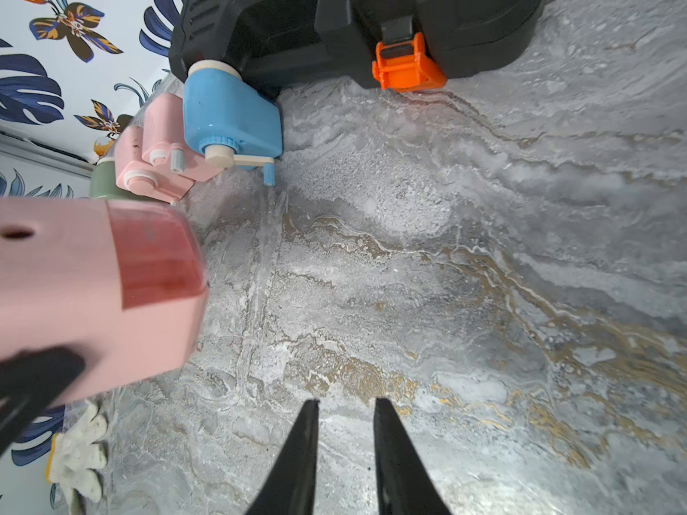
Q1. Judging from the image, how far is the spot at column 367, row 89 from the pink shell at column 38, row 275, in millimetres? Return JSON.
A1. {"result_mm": 244}

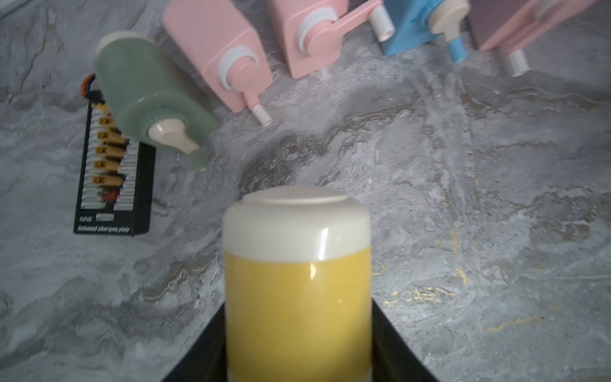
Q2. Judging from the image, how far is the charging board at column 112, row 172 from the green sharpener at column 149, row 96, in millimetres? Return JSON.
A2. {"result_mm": 119}

